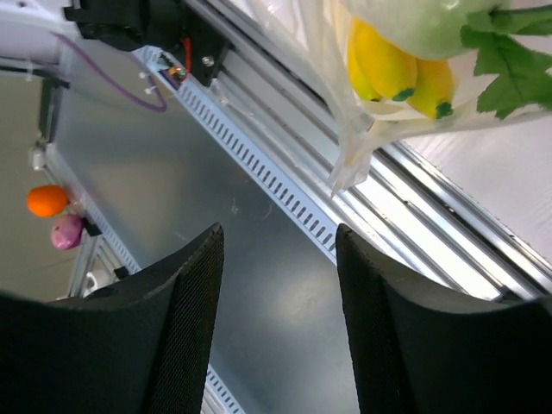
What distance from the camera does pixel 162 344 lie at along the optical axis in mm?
74

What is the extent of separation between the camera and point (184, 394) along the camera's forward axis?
0.090 metres

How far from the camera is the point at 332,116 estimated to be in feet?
1.221

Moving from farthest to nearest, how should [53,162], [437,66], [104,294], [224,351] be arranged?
1. [53,162]
2. [224,351]
3. [437,66]
4. [104,294]

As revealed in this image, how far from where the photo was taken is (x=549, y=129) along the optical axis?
0.263 m

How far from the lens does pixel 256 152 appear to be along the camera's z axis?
441mm

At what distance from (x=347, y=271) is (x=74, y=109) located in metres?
0.768

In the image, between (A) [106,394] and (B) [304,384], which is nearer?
(A) [106,394]

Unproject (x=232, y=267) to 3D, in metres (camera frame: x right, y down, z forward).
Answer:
(-0.065, 0.105, 0.507)

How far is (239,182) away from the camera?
46.9 centimetres

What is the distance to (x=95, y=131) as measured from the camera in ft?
2.212

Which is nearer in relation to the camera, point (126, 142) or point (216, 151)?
point (216, 151)

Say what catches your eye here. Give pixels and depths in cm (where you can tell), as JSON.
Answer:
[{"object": "radish", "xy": [423, 21]}, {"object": "banana", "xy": [388, 65], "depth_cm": 20.2}, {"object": "aluminium rail", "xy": [285, 198], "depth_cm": 42.8}]

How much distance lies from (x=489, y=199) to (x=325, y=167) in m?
0.167

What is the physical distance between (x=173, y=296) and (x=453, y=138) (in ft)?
0.992

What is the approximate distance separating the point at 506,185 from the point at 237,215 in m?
0.324

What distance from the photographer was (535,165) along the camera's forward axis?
273mm

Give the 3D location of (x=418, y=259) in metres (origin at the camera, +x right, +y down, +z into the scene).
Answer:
(0.149, 0.063, 0.342)
